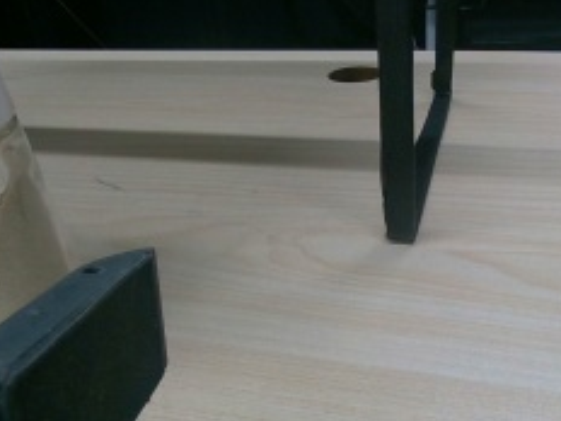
further back: the spot at pixel [308, 347] or the spot at pixel [330, 189] = The spot at pixel [330, 189].
the spot at pixel [279, 381] z-depth = 7.7 inches.
distance from the spot at pixel [308, 347] to the spot at pixel [334, 187] = 5.3 inches.
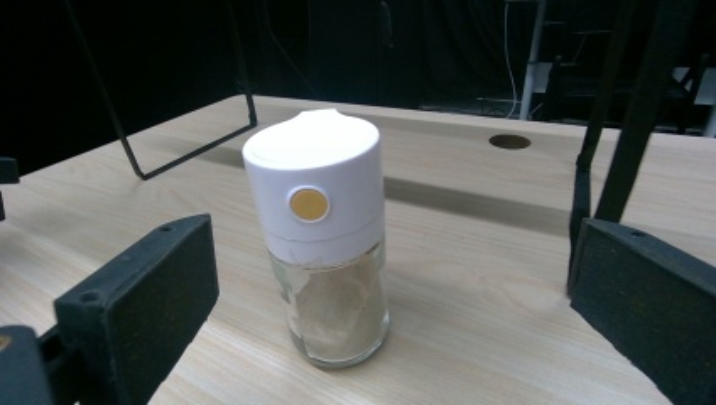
further back: the spot at pixel [522, 188] or the spot at pixel [357, 127] = The spot at pixel [522, 188].
the spot at pixel [499, 16] z-depth = 76.8 inches.
distance from the spot at pixel [499, 16] to the spot at pixel [463, 112] = 22.1 inches.
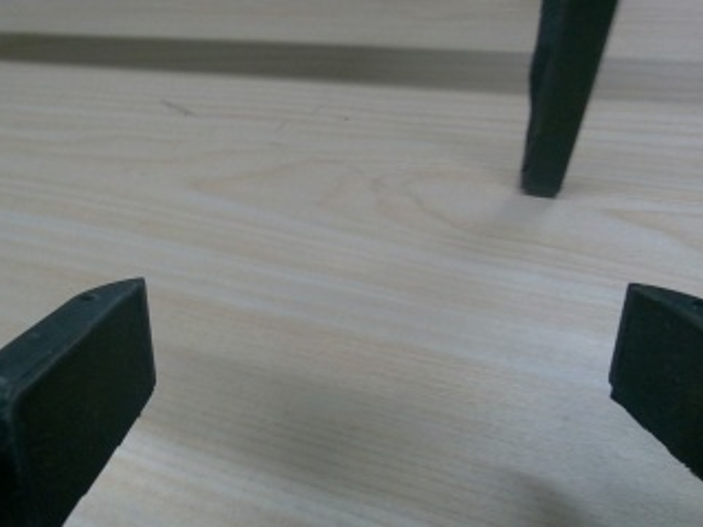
further back: the spot at pixel [302, 181] or the spot at pixel [394, 279] = The spot at pixel [302, 181].
the spot at pixel [646, 341] z-depth = 3.5 inches.
distance from the spot at pixel [394, 279] to the spot at pixel [313, 75] = 7.9 inches.
